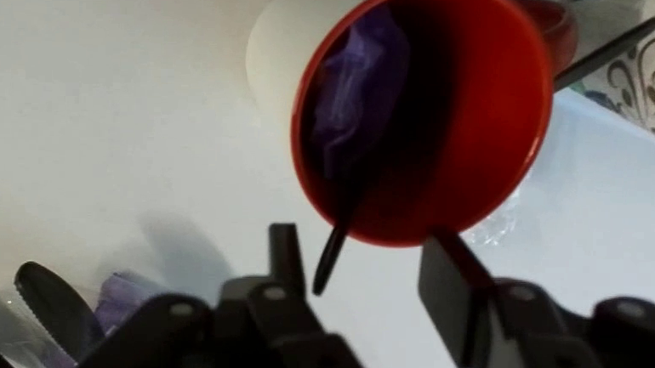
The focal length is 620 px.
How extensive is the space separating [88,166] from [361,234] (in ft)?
0.465

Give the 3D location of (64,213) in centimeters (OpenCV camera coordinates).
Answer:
(-12.5, 1.4, 28.2)

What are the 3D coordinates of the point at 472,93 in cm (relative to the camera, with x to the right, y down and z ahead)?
(5.3, -3.4, 24.5)

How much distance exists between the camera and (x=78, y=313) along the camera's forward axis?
0.882ft

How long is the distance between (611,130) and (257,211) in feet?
0.662

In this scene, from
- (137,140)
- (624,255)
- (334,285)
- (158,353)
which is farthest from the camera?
(624,255)

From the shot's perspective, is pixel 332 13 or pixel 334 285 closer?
pixel 332 13

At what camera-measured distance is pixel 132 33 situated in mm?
263

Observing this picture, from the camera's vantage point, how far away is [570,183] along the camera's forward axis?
14.68 inches

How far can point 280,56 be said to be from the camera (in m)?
0.226

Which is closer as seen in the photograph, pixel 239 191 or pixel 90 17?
pixel 90 17

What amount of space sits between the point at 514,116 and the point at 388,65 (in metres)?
0.047

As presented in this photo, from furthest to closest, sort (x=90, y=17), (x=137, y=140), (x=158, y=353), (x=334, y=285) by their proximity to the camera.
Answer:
(x=334, y=285) > (x=137, y=140) > (x=90, y=17) > (x=158, y=353)

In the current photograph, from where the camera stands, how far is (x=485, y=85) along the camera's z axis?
238 millimetres

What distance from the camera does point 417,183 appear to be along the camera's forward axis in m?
0.245

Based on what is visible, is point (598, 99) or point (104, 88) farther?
point (598, 99)

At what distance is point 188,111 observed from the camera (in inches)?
11.18

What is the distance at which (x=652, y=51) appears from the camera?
0.254 meters

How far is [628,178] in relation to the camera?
0.385 metres

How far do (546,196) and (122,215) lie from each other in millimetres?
235

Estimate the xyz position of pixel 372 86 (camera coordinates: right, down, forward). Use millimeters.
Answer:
(15, -35, 229)

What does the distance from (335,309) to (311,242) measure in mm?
48

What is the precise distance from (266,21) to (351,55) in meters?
0.057
